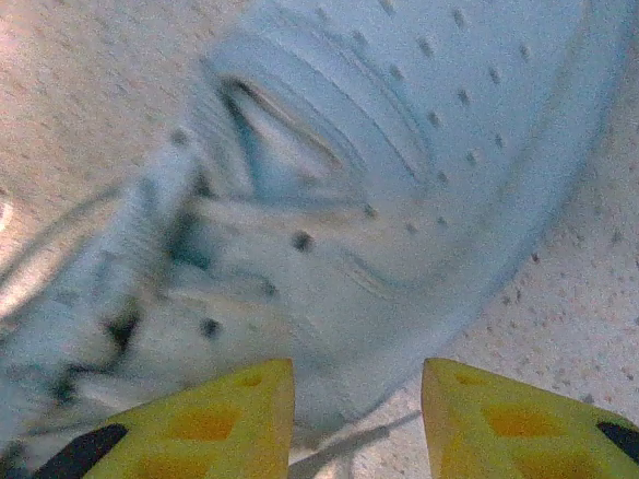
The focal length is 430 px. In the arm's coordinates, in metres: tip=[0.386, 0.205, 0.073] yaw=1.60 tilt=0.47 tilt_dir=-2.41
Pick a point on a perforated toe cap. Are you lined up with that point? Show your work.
Perforated toe cap: pixel (437, 96)
Spot straight below the gripper: (362, 372)
Offset right in the image ≈ 0.018 m
Offset up in the image ≈ 0.059 m
Image right, in the arm's axes = (cos(yaw), sin(yaw)) = (cos(1.60), sin(1.60)) = (-0.029, 1.000)
Image up, in the arm's axes = (-sin(yaw), cos(yaw)) = (-1.000, -0.029)
Move = offset right × image right + offset up × image up = 0.018 × (-0.029, 1.000) + 0.059 × (-1.000, -0.029) = (-0.060, 0.016) m
New position = tip + move = (0.386, 0.205) + (-0.060, 0.016) = (0.326, 0.221) m
Length of the move = √((-0.060)² + 0.016²) = 0.062 m
Lined up (within 0.02 m)? 0.062 ≥ 0.02, so no
